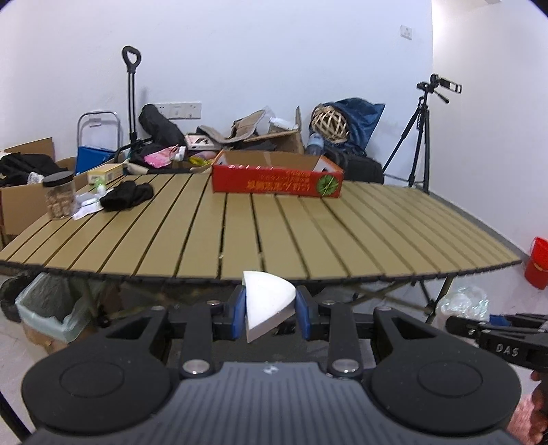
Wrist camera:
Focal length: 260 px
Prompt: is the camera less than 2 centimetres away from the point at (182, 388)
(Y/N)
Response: N

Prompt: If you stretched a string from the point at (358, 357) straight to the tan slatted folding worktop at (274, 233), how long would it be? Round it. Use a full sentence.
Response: The distance separating the point at (358, 357) and the tan slatted folding worktop at (274, 233) is roughly 40 centimetres.

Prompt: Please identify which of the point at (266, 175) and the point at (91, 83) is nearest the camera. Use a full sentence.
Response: Of the two, the point at (266, 175) and the point at (91, 83), the one nearest the camera is the point at (266, 175).

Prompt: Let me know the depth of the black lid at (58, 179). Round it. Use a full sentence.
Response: The camera sees the black lid at (58, 179) at a depth of 40 centimetres.

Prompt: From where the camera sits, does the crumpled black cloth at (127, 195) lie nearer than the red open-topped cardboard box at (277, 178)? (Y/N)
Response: Y

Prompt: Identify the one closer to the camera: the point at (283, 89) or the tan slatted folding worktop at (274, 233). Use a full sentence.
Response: Of the tan slatted folding worktop at (274, 233) and the point at (283, 89), the one nearer the lens is the tan slatted folding worktop at (274, 233).

